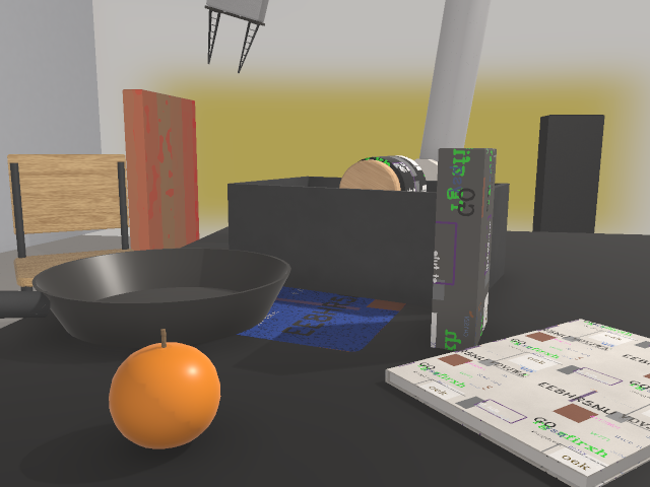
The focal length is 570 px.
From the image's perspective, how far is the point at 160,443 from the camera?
298mm

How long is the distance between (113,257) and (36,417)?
304 mm

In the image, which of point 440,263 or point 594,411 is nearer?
point 594,411

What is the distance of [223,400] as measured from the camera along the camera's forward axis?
375 millimetres

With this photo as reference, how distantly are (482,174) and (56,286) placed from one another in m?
0.41

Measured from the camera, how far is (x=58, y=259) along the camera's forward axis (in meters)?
2.14

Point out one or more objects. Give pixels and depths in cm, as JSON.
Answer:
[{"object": "box", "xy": [462, 246], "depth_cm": 45.1}, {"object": "book", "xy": [581, 397], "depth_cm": 36.0}, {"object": "pan", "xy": [128, 285], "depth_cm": 63.2}]

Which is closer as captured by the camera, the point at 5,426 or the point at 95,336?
the point at 5,426

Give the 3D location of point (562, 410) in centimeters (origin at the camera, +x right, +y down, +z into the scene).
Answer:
(14.4, 10.1, 34.2)

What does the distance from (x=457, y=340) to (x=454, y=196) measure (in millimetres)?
119

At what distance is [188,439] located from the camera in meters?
0.30

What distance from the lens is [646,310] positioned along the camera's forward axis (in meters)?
0.58

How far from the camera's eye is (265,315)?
21.34 inches

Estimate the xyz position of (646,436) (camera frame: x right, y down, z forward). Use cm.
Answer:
(17.7, 10.7, 31.1)

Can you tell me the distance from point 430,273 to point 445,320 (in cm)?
12.8

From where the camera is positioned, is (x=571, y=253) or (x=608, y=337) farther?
(x=571, y=253)

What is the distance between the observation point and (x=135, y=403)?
291mm

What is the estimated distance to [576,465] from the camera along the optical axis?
0.928 feet
